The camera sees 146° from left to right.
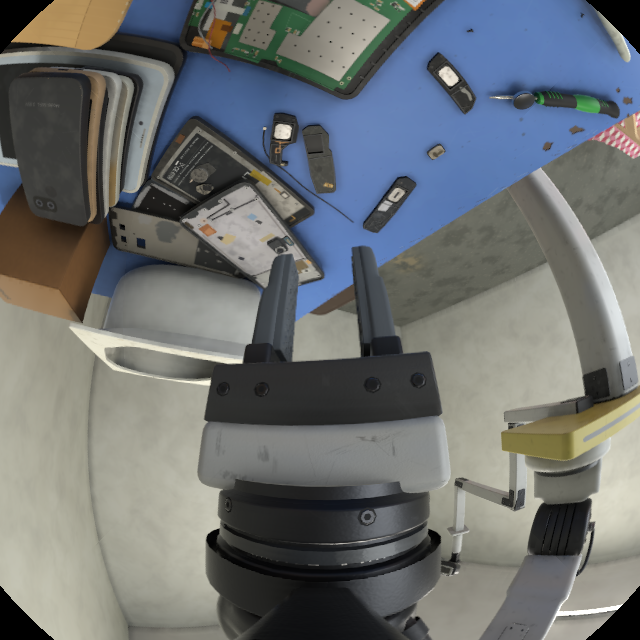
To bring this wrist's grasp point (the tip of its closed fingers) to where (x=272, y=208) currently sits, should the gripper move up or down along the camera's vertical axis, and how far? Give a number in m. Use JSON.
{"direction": "up", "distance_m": 0.062}

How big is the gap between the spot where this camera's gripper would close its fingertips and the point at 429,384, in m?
0.085

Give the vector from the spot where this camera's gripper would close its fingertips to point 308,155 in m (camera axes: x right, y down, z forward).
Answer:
(-0.010, -0.088, 0.026)

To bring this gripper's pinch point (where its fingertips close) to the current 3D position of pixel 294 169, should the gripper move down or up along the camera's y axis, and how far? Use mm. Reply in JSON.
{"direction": "up", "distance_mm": 85}

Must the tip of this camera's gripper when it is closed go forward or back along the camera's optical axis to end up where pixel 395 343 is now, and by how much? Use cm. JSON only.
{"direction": "back", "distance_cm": 4.5}

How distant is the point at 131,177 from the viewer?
0.128 metres

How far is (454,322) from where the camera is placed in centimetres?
217.4

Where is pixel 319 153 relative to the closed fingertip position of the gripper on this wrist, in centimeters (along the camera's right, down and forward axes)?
(-0.2, -8.8, 2.4)

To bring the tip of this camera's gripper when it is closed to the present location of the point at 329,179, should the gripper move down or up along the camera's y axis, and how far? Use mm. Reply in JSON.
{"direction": "up", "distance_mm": 80}

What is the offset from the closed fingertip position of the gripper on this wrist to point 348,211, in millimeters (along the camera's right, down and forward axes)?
(24, -68, 85)

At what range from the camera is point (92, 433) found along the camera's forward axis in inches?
34.38

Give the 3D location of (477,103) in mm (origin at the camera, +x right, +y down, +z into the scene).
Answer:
(107, -147, 100)

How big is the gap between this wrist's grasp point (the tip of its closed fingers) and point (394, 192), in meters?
0.113

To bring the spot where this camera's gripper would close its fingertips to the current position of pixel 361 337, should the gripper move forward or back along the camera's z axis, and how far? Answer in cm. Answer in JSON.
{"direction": "back", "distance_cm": 3.2}

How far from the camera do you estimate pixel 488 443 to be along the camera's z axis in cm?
160.7

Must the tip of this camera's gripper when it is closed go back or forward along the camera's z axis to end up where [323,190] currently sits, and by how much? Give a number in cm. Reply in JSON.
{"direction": "forward", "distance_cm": 5.8}

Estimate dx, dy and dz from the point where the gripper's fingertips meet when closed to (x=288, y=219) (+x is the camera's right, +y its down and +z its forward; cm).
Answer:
(-3.0, -6.0, 8.4)

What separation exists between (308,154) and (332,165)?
0.067 ft

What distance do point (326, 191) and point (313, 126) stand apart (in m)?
0.061

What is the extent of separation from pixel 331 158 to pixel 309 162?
1.6 centimetres
